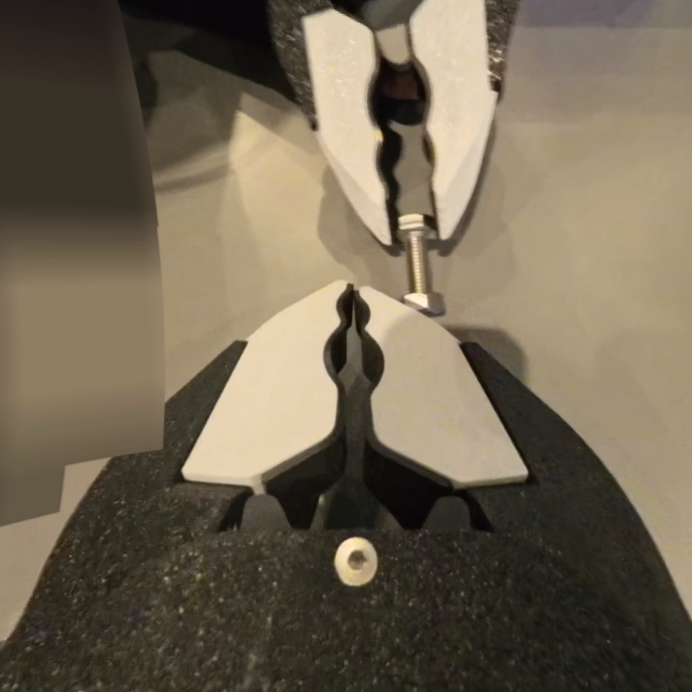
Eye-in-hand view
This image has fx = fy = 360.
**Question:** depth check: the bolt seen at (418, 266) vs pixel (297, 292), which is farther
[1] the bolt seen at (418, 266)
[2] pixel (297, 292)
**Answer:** [2] pixel (297, 292)

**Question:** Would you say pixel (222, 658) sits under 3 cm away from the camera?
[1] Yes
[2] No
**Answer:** [2] No

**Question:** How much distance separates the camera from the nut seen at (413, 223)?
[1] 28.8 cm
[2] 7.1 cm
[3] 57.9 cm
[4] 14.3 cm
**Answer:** [4] 14.3 cm

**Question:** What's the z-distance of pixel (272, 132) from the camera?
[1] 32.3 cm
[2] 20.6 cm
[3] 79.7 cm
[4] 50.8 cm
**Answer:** [2] 20.6 cm

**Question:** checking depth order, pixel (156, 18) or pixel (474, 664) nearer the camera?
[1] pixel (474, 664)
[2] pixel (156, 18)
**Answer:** [1] pixel (474, 664)

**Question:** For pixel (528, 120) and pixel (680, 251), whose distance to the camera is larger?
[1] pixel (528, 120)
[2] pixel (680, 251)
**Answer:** [1] pixel (528, 120)

